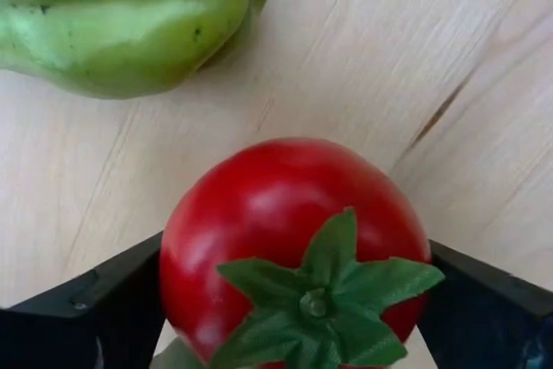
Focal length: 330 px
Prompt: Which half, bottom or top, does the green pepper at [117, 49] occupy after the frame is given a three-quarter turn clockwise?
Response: bottom

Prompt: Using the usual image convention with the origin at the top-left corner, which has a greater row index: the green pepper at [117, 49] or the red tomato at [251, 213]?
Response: the red tomato

